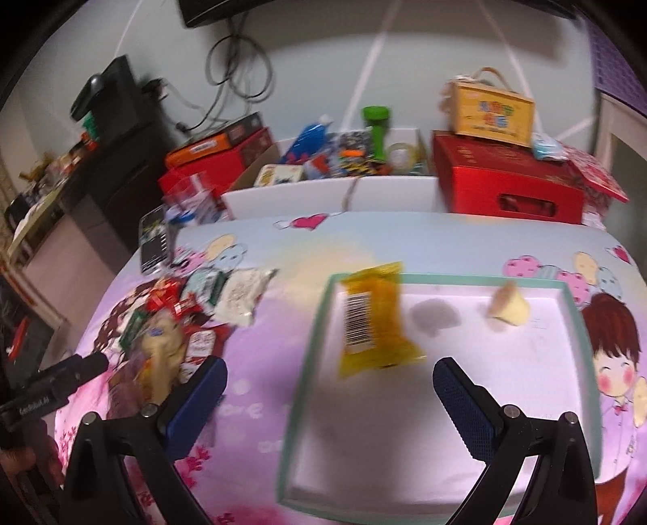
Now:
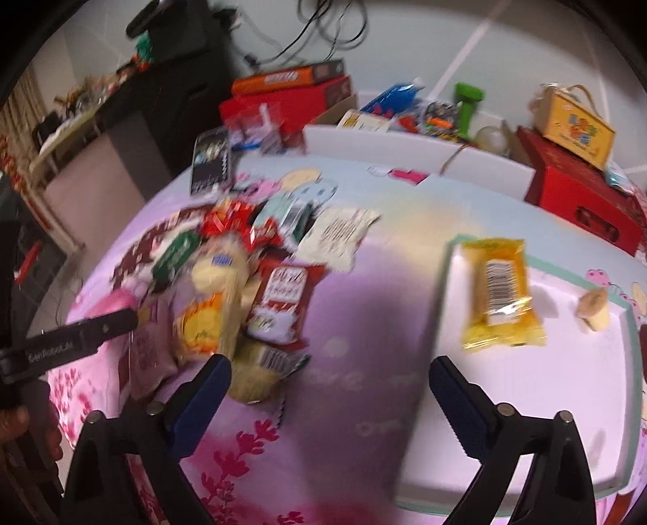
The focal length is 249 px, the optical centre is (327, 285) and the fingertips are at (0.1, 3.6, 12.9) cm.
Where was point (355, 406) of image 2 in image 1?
[257, 430]
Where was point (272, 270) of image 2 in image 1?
[192, 334]
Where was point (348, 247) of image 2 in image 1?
[247, 305]
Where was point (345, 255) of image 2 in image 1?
[246, 312]
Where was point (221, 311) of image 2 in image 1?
[152, 372]
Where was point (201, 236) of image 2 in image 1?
[148, 311]
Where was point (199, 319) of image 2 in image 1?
[144, 377]
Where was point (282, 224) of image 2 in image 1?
[200, 294]
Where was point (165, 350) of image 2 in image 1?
[132, 401]
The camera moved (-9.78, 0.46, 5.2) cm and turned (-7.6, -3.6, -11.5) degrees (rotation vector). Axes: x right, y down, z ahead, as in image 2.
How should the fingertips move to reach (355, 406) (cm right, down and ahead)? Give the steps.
Match in image 1: (257, 430)
Lens distortion: too large to triangulate
Depth by eye ≈ 17.1 cm
Right of the camera ≈ 2.1 cm
Down from the camera ≈ 9.2 cm
Offset = (right, down, depth) - fingertips = (2.1, 9.2, 17.1) - (0.1, 3.6, 12.9) = (2.0, 5.6, 4.2) cm
Between the fingers? no
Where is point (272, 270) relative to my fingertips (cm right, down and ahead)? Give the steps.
Match in image 1: (192, 334)
Lens distortion: too large to triangulate
Depth by eye ≈ 22.0 cm
Right of the camera = (x - centre x) * depth / focal length = (272 - 327) * 22.0 / 249 = -4.9 cm
Down from the camera = (y - centre y) * depth / focal length = (270 - 285) * 22.0 / 249 = -1.3 cm
Offset = (right, down, depth) - fingertips = (-4.9, -1.3, 22.0) - (0.1, 3.6, 12.9) = (-5.0, -4.9, 9.1) cm
Between the fingers? no
